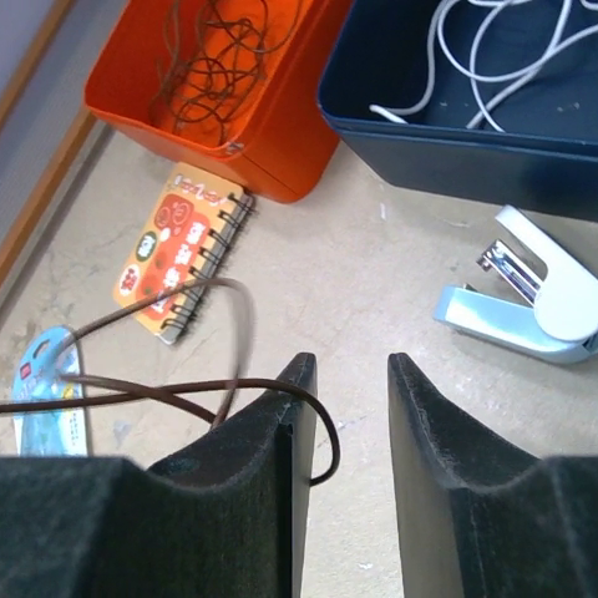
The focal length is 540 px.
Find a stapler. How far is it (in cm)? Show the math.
Position in the image: (558, 329)
Edges: (505, 347), (570, 257)
Span in pixels = sqrt((570 - 505)^2 + (347 - 257)^2) = 111 px
Real span ≈ 4.0 cm
Depth = focal length * real span / span in pixels = 540 * 4.0 / 111 = 19.5 cm
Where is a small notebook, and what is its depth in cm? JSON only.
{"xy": [194, 221], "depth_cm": 33.8}
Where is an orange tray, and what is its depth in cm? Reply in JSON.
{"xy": [272, 155], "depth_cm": 28.0}
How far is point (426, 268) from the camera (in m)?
0.257
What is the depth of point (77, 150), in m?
0.434
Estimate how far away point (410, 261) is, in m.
0.264
